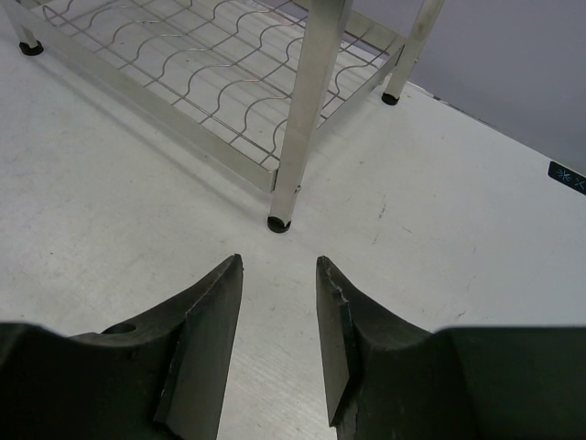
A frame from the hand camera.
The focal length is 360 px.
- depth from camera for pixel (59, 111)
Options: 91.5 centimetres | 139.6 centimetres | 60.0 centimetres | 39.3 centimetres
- 39.3 centimetres
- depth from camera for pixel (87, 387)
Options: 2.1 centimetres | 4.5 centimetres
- 4.5 centimetres
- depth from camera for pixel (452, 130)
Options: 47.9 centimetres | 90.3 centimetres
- 47.9 centimetres
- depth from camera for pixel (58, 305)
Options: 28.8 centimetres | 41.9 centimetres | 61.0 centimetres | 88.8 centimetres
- 28.8 centimetres
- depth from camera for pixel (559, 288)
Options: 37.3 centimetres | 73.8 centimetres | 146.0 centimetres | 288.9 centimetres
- 37.3 centimetres
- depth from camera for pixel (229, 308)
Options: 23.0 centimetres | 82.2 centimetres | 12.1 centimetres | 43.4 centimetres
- 12.1 centimetres
